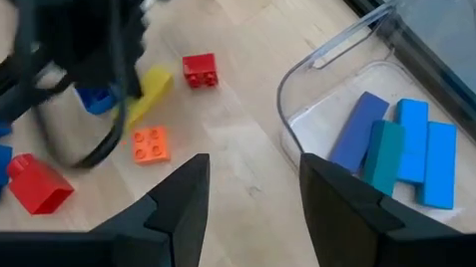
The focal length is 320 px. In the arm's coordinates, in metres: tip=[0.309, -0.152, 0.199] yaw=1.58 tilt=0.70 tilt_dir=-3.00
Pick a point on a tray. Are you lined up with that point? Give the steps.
Tray: pixel (462, 40)
Spot straight below the gripper: (260, 200)
Error right in the image ≈ 0.205 m
Error up in the image ≈ 0.151 m
Image right, in the arm's axes = (cos(yaw), sin(yaw)) = (cos(1.58), sin(1.58)) = (-0.009, 1.000)
Image up, in the arm's axes = (-sin(yaw), cos(yaw)) = (-1.000, -0.009)
Move = error right × image right + error up × image up = 0.205 × (-0.009, 1.000) + 0.151 × (-1.000, -0.009) = (-0.153, 0.204) m
New position = tip + move = (0.309, -0.152) + (-0.153, 0.204) = (0.156, 0.052) m
Distance to move = √((-0.153)² + 0.204²) = 0.255 m
Lined up (within 0.02 m)? 0.255 ≥ 0.02, so no
